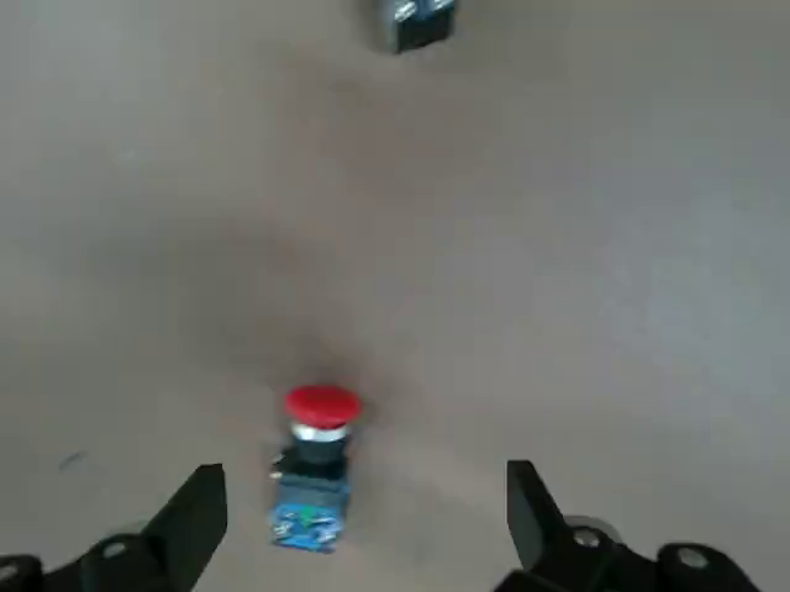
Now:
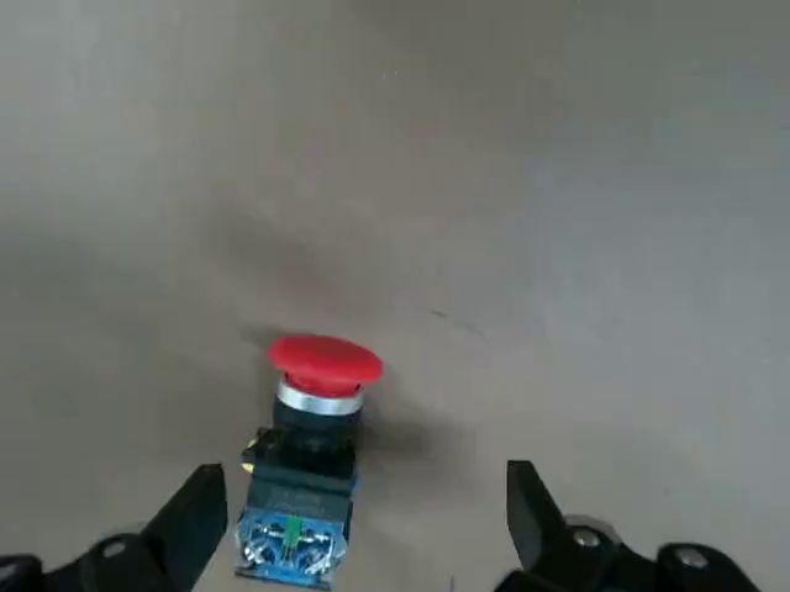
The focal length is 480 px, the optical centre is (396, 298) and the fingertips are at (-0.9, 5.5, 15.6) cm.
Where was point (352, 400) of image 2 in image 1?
[341, 429]
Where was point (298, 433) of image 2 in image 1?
[306, 453]
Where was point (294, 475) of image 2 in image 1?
[305, 480]
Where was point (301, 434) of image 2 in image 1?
[308, 453]
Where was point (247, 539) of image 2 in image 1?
[276, 522]
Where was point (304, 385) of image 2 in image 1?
[307, 422]
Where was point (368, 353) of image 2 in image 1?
[351, 396]
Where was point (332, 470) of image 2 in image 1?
[330, 475]
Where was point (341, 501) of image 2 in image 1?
[337, 495]
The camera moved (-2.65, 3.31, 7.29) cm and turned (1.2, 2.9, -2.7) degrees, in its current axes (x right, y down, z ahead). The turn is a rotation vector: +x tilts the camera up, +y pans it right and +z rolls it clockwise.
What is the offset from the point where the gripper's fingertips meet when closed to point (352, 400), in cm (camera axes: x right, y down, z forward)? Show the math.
Match in image 1: (341, 429)
Lens distortion: small
With the camera's turn undone = (341, 429) rotated by (-1.2, -2.9, 2.7) degrees = (309, 438)
Parallax in x = 309 - 352 = -43 px
Pixels from centre = 309 - 396 = -87 px
Depth = (focal length * move right - pixels from centre * move ahead) / parallax = (480 * (-2.65) - (-87) * 7.29) / (-43) = (-1272 - (-634.23)) / (-43) = -637.77 / (-43) = 14.8 cm
Right of the camera = (x - centre x) * depth / focal length = (352 - 396) * 14.8 / 480 = -1.4 cm
Down from the camera = (y - centre y) * depth / focal length = (400 - 298) * 14.8 / 480 = 3.1 cm
From the fingertips = (right, down, depth) - fingertips = (-1.4, 3.1, 14.8) - (-0.9, 5.5, 15.6) = (-0.5, -2.4, -0.8) cm
Between the fingers? no
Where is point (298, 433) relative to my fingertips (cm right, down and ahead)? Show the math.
Match in image 1: (306, 453)
Lens distortion: small
With the camera's turn undone = (306, 453) rotated by (-1.2, -2.9, 2.7) degrees = (272, 461)
Parallax in y = 461 - 433 = 28 px
Pixels from centre = 461 - 298 = 163 px
Depth = (focal length * move down - pixels from centre * move ahead) / parallax = (480 * 3.31 - 163 * 7.29) / 28 = (1588.8 - 1188.27) / 28 = 400.53 / 28 = 14.3 cm
Right of the camera = (x - centre x) * depth / focal length = (298 - 396) * 14.3 / 480 = -2.9 cm
Down from the camera = (y - centre y) * depth / focal length = (433 - 298) * 14.3 / 480 = 4.0 cm
From the fingertips = (right, down, depth) - fingertips = (-2.9, 4.0, 14.3) - (-0.9, 5.5, 15.6) = (-2.0, -1.5, -1.3) cm
Between the fingers? maybe
